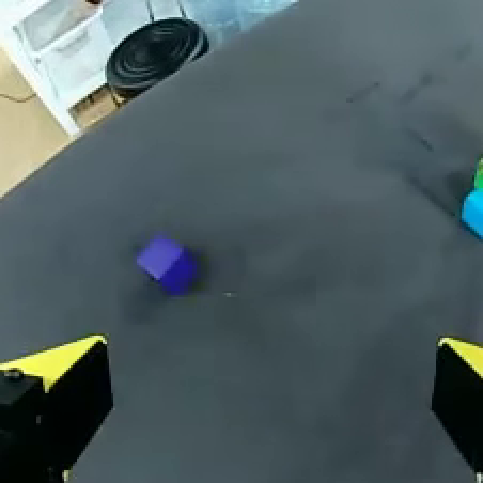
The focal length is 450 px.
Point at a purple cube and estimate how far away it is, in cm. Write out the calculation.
Pixel: (169, 261)
Opposite edges: (147, 244), (190, 282)
Apparent size = √((190 - 147)² + (282 - 244)²) = 57 px
Actual size ≈ 4.5 cm
Depth = focal length × actual size / apparent size = 450 × 4.5 / 57 = 35.5 cm
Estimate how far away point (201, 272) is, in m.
0.35
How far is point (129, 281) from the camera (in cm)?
36.1
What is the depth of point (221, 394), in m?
0.29
